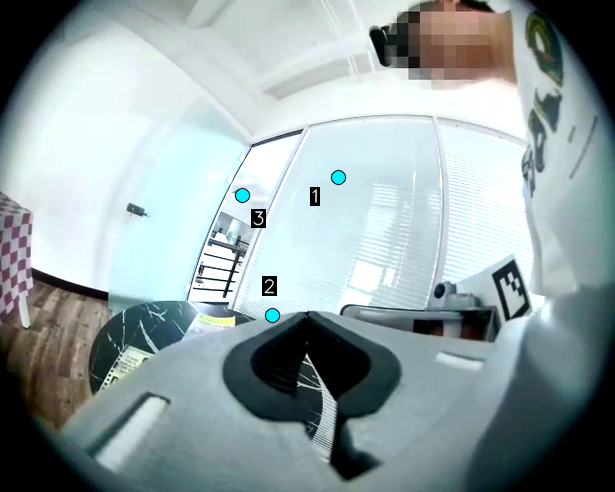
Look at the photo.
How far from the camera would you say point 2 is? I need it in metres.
0.8 meters.
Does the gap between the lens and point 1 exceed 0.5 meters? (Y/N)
Y.
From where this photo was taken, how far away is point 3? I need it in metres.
2.8 meters.
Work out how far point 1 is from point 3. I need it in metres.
2.6 meters.
